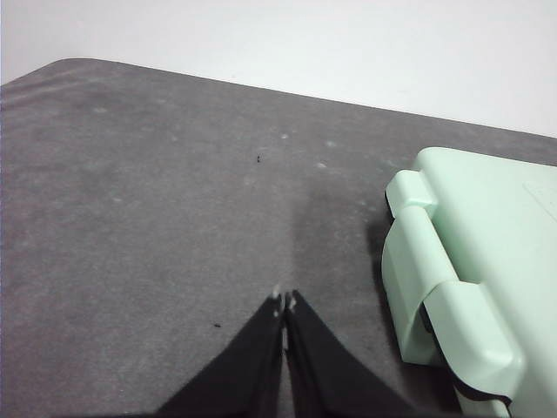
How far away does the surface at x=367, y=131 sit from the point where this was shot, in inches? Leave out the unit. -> 23
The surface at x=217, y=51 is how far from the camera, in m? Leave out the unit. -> 0.66
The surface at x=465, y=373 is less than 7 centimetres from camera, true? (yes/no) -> no
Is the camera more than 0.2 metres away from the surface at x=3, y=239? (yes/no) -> yes
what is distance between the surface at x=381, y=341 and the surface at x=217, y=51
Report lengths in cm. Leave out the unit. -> 56
